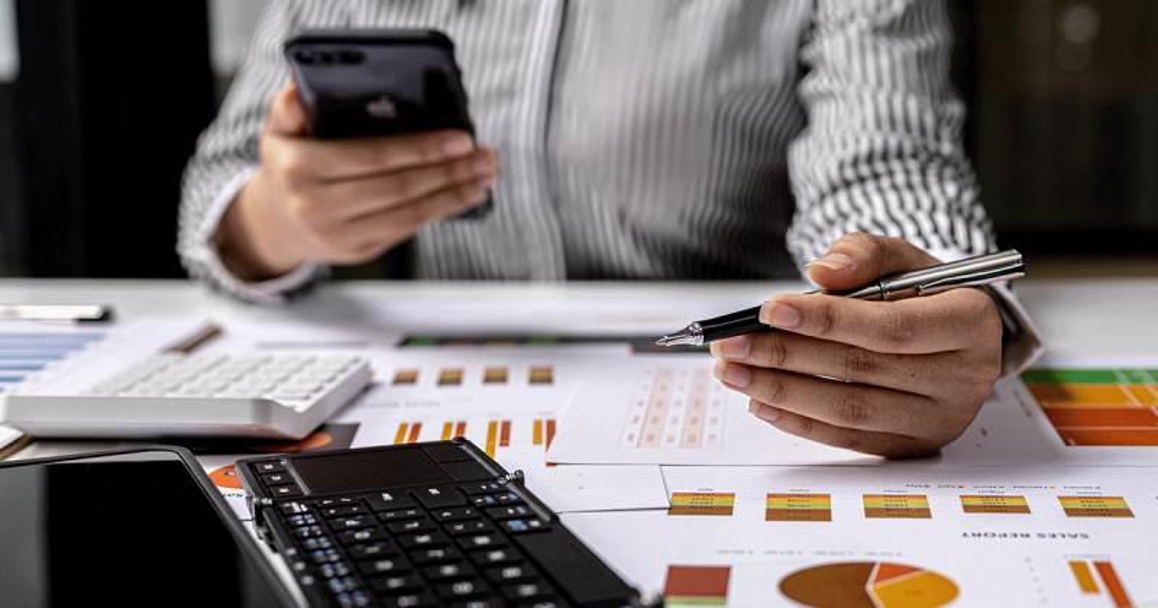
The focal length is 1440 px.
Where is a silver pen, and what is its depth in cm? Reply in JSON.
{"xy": [873, 290], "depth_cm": 48.1}
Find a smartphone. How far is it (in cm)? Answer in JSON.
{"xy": [379, 83], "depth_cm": 62.3}
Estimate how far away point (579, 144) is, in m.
0.817
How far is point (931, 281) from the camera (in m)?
0.484
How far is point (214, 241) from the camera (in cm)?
77.6
